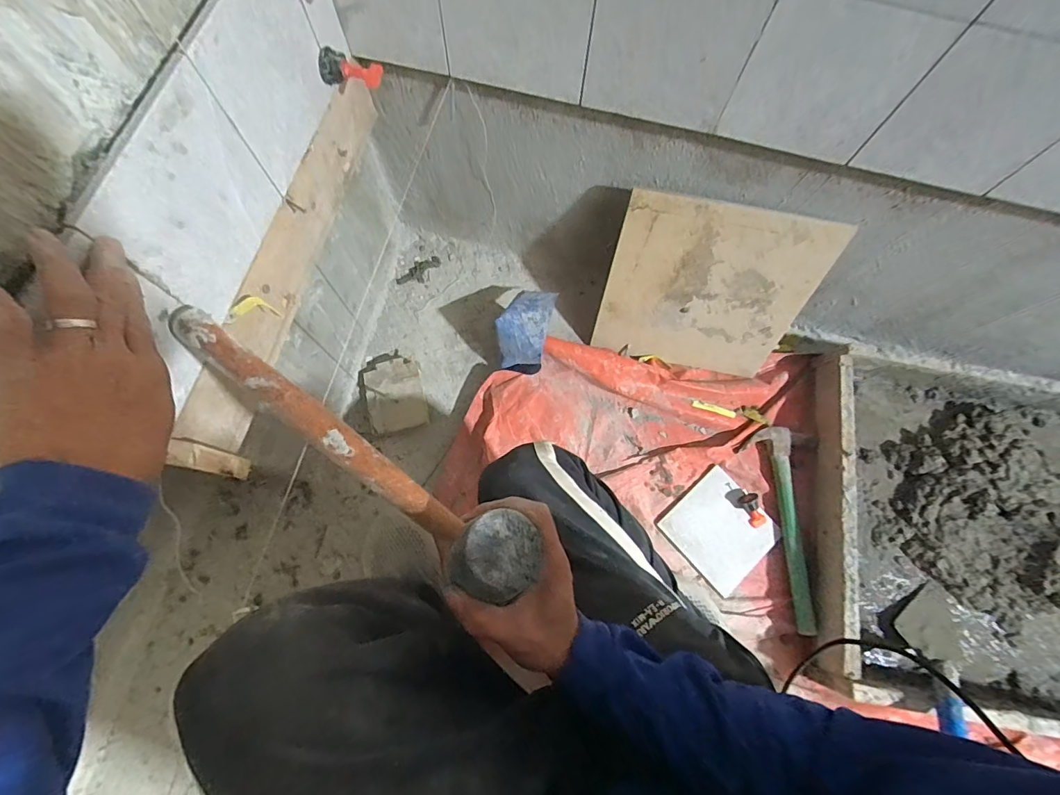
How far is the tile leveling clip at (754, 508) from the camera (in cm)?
75.5
